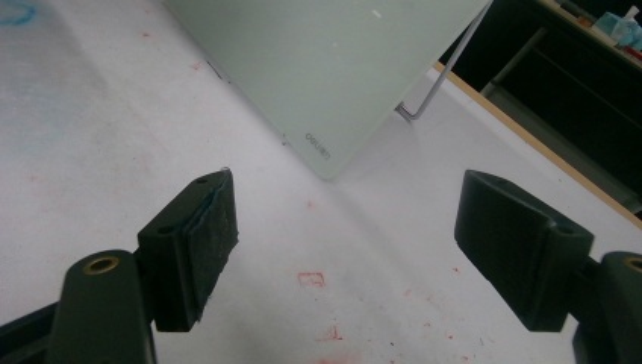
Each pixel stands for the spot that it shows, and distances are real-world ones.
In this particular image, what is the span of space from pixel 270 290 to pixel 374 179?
0.377 feet

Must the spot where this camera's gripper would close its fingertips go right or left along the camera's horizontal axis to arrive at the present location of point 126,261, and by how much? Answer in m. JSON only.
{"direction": "left", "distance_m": 0.047}

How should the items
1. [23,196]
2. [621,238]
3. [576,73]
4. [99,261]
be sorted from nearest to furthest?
1. [99,261]
2. [23,196]
3. [621,238]
4. [576,73]

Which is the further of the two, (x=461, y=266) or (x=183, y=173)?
(x=461, y=266)

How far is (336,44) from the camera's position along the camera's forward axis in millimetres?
200

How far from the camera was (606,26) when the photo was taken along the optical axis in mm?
1001

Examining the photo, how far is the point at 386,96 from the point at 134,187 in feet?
0.46

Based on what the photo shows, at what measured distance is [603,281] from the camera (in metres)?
0.06

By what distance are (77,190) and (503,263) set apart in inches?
6.60

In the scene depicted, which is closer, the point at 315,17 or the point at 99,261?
the point at 99,261

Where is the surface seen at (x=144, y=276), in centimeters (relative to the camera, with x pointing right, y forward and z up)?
(-3.5, 6.5, -1.9)

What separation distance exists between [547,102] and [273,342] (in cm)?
167.4

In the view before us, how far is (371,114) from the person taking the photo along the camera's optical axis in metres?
0.19

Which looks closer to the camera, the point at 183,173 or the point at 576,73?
the point at 183,173

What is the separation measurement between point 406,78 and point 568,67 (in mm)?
1539

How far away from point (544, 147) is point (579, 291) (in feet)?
1.52

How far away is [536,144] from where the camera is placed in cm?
44.4

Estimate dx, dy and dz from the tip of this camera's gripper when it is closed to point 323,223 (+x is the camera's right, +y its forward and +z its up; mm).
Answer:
(-7, 78, -18)

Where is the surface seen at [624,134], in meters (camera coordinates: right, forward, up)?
(1.214, 1.305, 0.189)

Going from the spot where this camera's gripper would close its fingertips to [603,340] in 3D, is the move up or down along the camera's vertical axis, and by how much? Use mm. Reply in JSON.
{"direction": "down", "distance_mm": 23}

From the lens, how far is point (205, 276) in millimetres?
76

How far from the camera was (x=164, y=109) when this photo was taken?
0.645 ft

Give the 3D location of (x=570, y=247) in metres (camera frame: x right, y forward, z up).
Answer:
(0.052, 0.067, -0.014)

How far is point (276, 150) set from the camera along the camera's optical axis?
0.21 meters

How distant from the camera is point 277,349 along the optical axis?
13.7cm

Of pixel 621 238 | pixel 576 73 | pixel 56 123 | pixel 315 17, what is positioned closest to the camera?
pixel 56 123

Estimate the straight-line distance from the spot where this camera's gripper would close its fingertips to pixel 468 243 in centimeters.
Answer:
4.0
